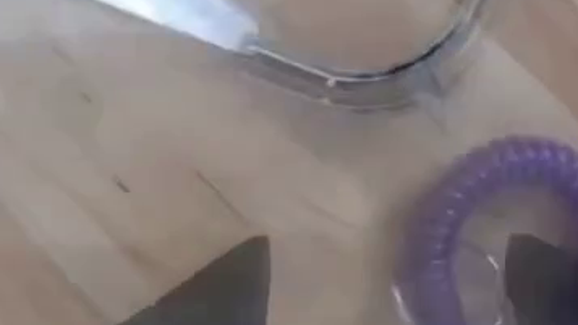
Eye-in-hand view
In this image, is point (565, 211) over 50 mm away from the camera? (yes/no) Yes.
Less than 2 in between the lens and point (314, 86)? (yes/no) No.
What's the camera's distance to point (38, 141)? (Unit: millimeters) About 113 mm from the camera.
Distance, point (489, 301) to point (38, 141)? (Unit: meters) About 0.100 m, straight-line.
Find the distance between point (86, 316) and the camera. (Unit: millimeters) 118 mm, roughly.
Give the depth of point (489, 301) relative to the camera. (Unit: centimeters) It's about 10.8 cm away.
